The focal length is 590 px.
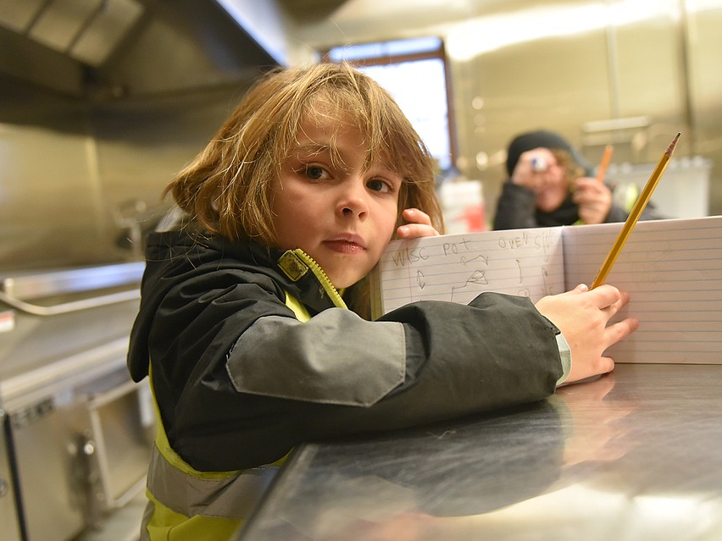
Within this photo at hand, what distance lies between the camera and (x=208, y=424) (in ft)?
1.55

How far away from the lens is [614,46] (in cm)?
298

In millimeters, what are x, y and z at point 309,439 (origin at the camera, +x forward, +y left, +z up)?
(445, 38, -126)

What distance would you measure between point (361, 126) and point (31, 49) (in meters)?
1.82

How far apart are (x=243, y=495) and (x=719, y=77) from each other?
320 cm

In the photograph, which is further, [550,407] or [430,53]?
[430,53]

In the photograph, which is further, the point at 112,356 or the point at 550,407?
the point at 112,356

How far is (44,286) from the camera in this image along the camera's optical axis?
1.37m

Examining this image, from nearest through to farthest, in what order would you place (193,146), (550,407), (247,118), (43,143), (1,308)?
(550,407) → (247,118) → (1,308) → (43,143) → (193,146)

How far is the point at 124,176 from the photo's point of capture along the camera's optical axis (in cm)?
259

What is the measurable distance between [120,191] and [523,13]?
2.20 meters

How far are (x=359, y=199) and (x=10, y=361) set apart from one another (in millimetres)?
1039

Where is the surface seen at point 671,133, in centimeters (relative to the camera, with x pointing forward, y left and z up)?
(296, -156, 69)

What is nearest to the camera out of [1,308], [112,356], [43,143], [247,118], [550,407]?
[550,407]

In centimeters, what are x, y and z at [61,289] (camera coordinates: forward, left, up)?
(144, 72, -4)

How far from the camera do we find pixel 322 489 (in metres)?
0.35

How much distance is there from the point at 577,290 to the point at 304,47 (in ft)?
9.99

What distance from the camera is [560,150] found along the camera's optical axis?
192 cm

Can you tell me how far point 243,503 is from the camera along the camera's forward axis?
0.52 m

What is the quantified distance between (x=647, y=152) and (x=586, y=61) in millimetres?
563

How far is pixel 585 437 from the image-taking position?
40 cm

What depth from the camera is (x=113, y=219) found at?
8.41ft

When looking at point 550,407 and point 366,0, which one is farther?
point 366,0
